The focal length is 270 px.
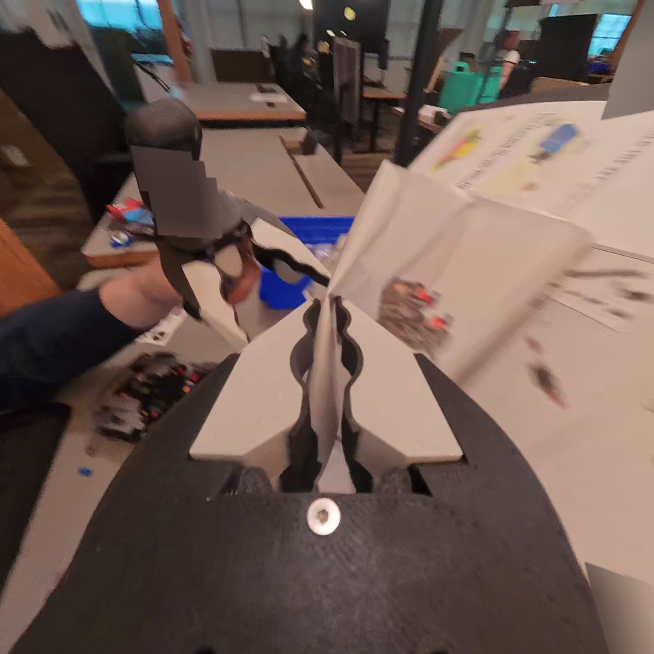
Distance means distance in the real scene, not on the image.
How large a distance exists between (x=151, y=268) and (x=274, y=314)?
263 mm

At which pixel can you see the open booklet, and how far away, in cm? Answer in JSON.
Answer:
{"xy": [495, 247], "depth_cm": 18.9}

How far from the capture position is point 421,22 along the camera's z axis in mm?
669

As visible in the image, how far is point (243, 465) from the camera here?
0.062m

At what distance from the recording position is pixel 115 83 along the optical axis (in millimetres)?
4169

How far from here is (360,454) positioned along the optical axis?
7.3cm

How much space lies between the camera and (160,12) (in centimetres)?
320.7

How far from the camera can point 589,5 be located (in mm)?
4623

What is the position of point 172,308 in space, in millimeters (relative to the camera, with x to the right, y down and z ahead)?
(-197, -24, 349)

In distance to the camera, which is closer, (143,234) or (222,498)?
(222,498)

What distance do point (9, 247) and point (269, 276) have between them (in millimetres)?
584

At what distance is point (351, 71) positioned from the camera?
49.45 inches

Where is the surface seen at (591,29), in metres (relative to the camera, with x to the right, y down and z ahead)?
(1.093, -1.228, 1.133)

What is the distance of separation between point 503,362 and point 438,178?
221 millimetres

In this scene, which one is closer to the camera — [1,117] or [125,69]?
[1,117]

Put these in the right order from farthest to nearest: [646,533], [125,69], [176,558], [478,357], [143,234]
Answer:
1. [125,69]
2. [143,234]
3. [478,357]
4. [646,533]
5. [176,558]

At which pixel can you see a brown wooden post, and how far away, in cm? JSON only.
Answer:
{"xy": [173, 39], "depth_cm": 340.8}

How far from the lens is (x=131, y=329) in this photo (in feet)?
1.181

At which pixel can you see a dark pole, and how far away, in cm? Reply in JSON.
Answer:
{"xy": [417, 81], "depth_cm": 73.5}

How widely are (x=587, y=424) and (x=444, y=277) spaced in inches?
4.54
